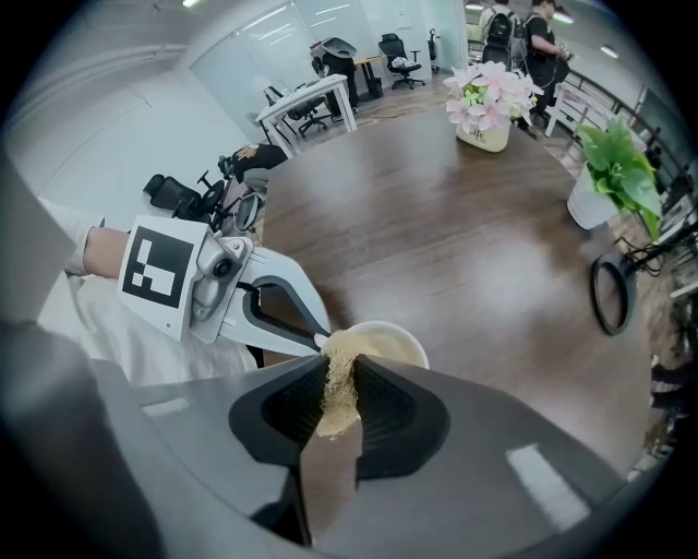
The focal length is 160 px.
1. I need to know: is the spot at column 289, row 194 nearer the camera than the spot at column 477, row 266 is?
No
2. Please report the distance between the lens and the spot at column 469, row 305. In millimetres, please. Roughly is fine.
185
3. Can you tell how far the spot at column 424, row 224 is from the camera? In millimetres, please. Roughly is fine.
243
4. Where along the depth axis is the spot at column 199, row 230, counting from the camera? In millimetres, please. Roughly is fine.
104
5. how far is the spot at column 404, row 140 from the spot at column 199, row 230 in real life
In millimetres, please. Roughly is fine.
462
6. What's the distance from my viewpoint to the spot at column 404, row 140? In millimetres, please. Roughly is fine.
335
7. what is distance of the spot at column 313, row 163 to the camera
In millimetres, please. Roughly is fine.
406
8. How far is the spot at column 469, row 305 from the spot at column 313, row 163? In millimetres, please. Roughly is fine.
484
